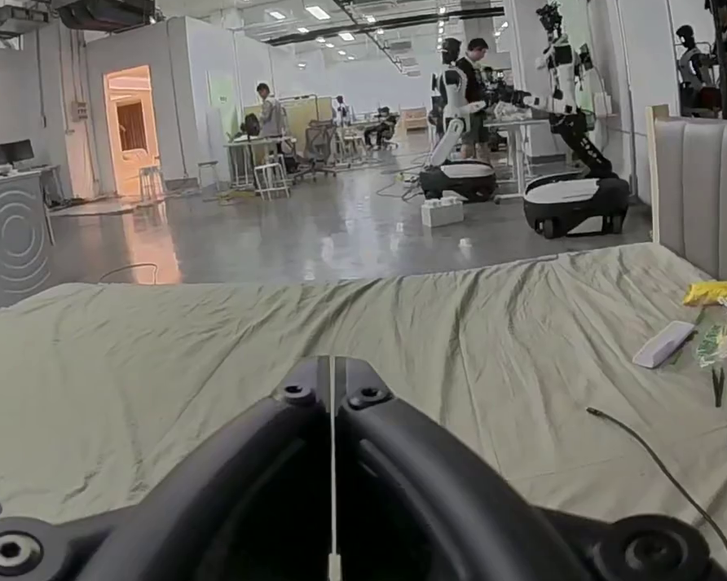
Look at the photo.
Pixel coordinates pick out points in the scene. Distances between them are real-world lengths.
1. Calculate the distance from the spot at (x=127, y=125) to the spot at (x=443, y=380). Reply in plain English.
About 317.6 inches, straight-line.
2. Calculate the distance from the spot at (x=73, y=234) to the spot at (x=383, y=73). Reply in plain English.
About 211.7 inches, straight-line.
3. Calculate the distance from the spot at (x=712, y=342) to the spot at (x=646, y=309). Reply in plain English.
About 7.6 inches, straight-line.
